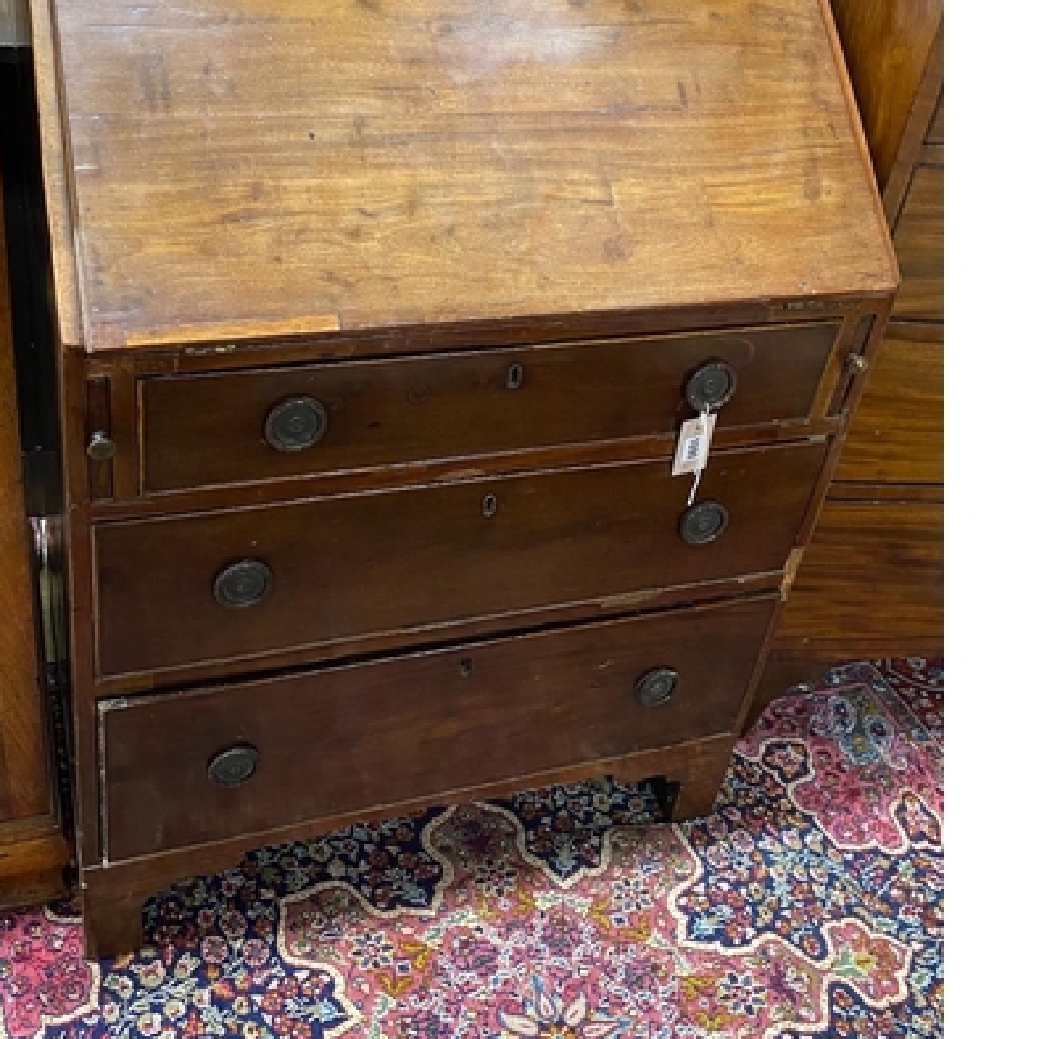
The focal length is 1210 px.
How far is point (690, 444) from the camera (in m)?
1.280
